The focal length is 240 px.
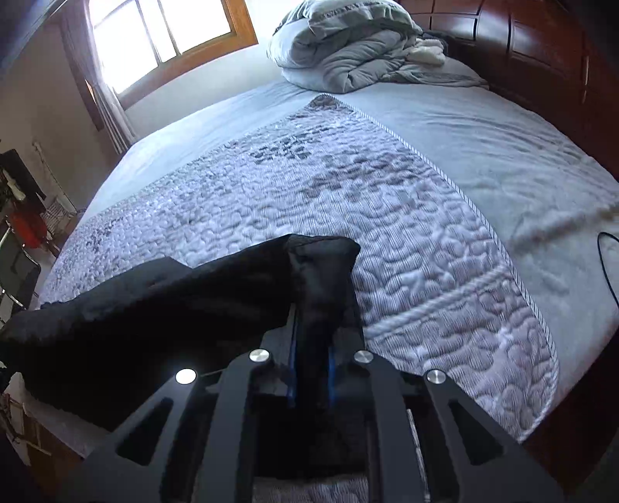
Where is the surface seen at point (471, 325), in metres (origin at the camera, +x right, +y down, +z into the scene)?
(0.141, 0.063, 0.169)

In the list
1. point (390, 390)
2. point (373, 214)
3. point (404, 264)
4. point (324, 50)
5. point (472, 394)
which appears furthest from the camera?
point (324, 50)

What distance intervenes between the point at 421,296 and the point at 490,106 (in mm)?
676

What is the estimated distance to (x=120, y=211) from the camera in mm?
574

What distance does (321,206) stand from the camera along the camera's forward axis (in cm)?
30.7

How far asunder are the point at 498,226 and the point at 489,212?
2.5 cm

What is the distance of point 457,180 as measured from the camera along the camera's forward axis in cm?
28.2

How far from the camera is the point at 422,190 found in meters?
0.277

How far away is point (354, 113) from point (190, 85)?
178.4 cm

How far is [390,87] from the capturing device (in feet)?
2.087

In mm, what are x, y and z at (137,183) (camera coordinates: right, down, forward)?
(-668, -274, 706)

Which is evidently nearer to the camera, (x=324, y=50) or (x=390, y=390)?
(x=390, y=390)

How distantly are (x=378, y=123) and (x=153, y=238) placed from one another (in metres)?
0.521

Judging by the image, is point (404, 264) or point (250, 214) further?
point (250, 214)

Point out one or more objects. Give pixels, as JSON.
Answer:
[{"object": "pants", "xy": [321, 271]}, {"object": "bed", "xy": [522, 155]}, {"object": "rolled duvet", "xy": [348, 47]}]

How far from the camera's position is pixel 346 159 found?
372 millimetres

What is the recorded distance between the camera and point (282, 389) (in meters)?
0.065

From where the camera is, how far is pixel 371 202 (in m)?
0.288
